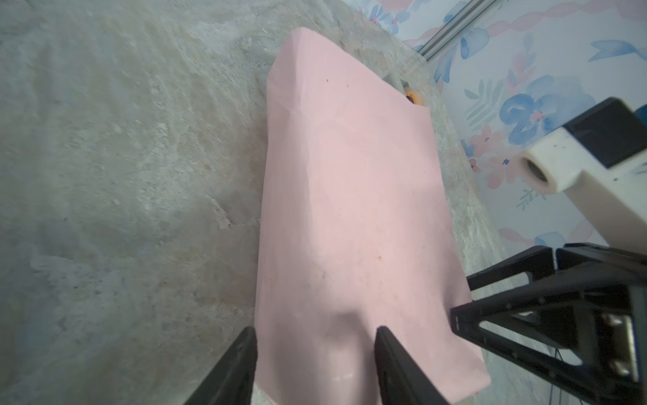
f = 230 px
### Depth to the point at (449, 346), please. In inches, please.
I'd say 5.4 in.

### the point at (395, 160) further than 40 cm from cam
no

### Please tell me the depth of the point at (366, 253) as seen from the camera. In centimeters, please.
11.6 cm from the camera.

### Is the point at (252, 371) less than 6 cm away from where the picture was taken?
no

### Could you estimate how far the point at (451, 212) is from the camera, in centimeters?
Its depth is about 39.7 cm.

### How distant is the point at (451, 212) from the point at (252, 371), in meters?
0.408 m

